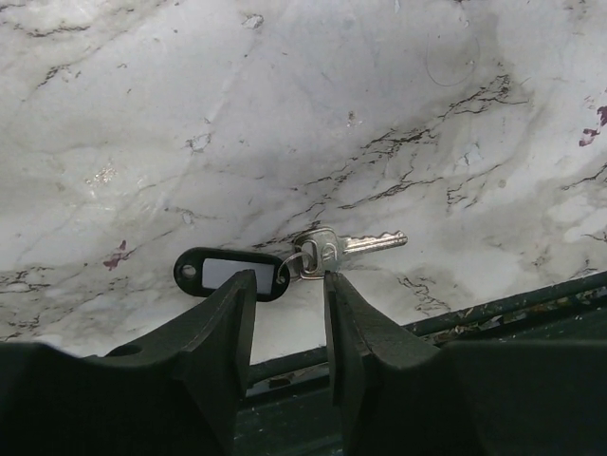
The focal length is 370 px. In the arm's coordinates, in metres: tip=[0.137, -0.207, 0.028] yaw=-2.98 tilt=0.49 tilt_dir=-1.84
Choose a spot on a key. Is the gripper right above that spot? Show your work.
Key: at (329, 247)
Going straight down, the gripper lands at: (283, 261)
Gap right in the image ≈ 0.022 m
Gap up in the image ≈ 0.004 m
Image right, in the arm's axes = (cos(yaw), sin(yaw)) = (cos(-2.98), sin(-2.98)) = (-0.987, -0.161)
Image up, in the arm's axes = (-sin(yaw), cos(yaw)) = (0.161, -0.987)
Move = gap right × image right + gap up × image up = 0.022 × (-0.987, -0.161) + 0.004 × (0.161, -0.987) = (-0.021, -0.007) m
New position = tip + move = (0.137, -0.207) + (-0.021, -0.007) = (0.116, -0.214) m
Length of the move = √((-0.021)² + (-0.007)²) = 0.022 m
Lined up (within 0.02 m)? 0.022 ≥ 0.02, so no
